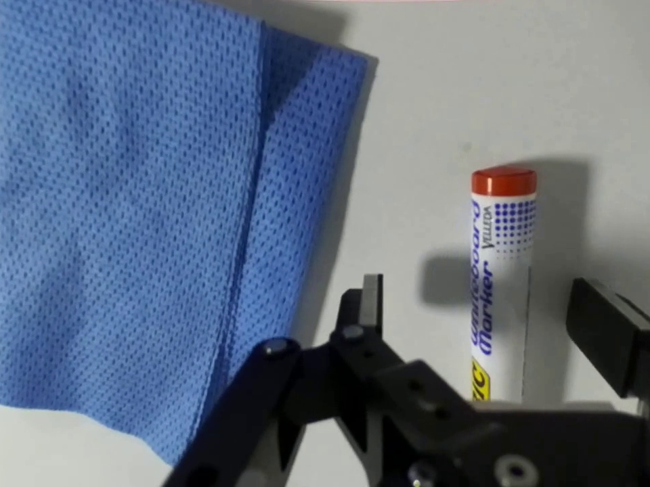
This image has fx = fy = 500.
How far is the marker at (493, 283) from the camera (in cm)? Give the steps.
Physical span ~ 1.9 cm
Endpoints: (470, 283), (529, 284)
Span in the image = sqrt((529 - 470)**2 + (284 - 283)**2) = 59 px
Depth = focal length * physical span / span in the image = 500 * 1.9 / 59 = 16.1 cm
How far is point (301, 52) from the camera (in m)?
0.165
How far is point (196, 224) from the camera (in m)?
0.189
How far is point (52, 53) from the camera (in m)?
0.172
